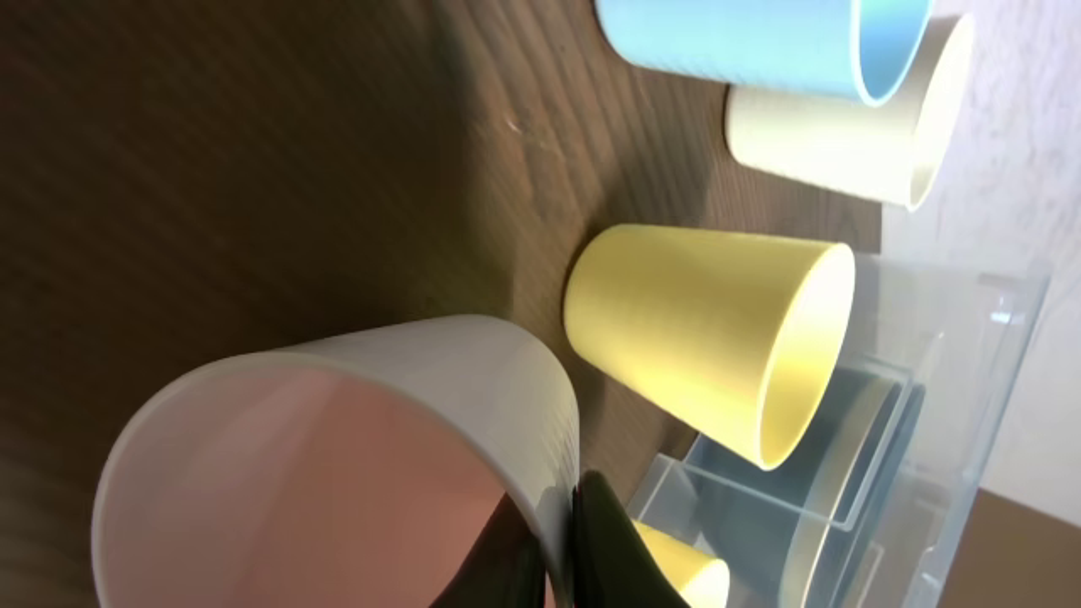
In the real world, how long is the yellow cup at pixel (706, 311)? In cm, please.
10.0cm.
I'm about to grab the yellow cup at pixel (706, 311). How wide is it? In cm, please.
6.3cm.
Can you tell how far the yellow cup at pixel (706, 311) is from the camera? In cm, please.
16.3cm.
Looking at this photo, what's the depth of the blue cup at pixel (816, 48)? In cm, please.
13.3cm.
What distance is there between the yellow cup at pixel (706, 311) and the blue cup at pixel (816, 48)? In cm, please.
7.4cm.
